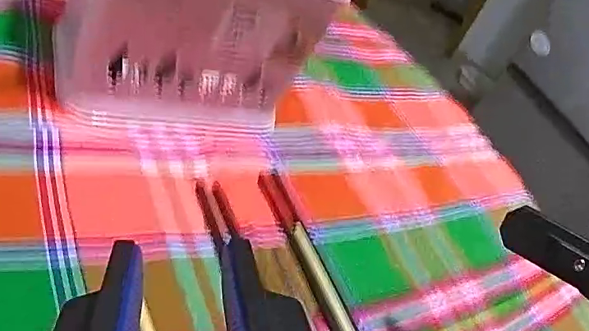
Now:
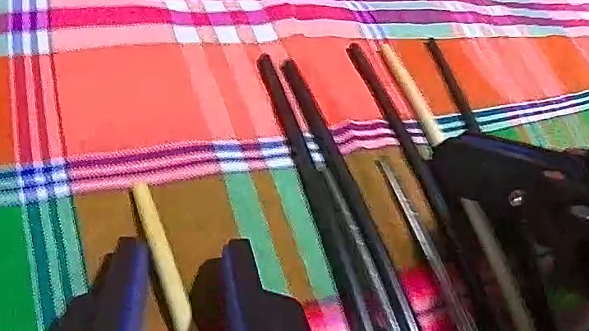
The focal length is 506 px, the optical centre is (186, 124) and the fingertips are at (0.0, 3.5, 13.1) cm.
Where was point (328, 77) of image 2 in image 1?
[243, 198]
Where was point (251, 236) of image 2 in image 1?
[195, 311]
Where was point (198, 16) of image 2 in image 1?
[157, 153]
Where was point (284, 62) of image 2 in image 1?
[213, 187]
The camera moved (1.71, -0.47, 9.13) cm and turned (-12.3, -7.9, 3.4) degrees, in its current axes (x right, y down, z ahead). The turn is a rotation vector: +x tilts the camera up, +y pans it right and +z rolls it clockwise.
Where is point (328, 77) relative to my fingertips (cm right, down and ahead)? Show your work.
In image 1: (243, 198)
Lens distortion: too large to triangulate
Estimated depth ≈ 18.1 cm
Right of the camera = (x − centre x) × depth / focal length = (328 − 186) × 18.1 / 506 = 5.1 cm
Down from the camera = (y − centre y) × depth / focal length = (77 − 124) × 18.1 / 506 = -1.7 cm
Offset = (right, down, depth) − fingertips = (5.1, -1.7, 18.1) − (0.0, 3.5, 13.1) = (5.1, -5.2, 5.0) cm
Would closing now pinch that exact spot? no
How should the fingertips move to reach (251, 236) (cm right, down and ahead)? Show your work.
In image 1: (195, 311)
Lens distortion: too large to triangulate
Estimated depth ≈ 13.7 cm
Right of the camera = (x − centre x) × depth / focal length = (251 − 186) × 13.7 / 506 = 1.8 cm
Down from the camera = (y − centre y) × depth / focal length = (236 − 124) × 13.7 / 506 = 3.0 cm
Offset = (right, down, depth) − fingertips = (1.8, 3.0, 13.7) − (0.0, 3.5, 13.1) = (1.8, -0.5, 0.6) cm
Would closing now pinch that exact spot? maybe
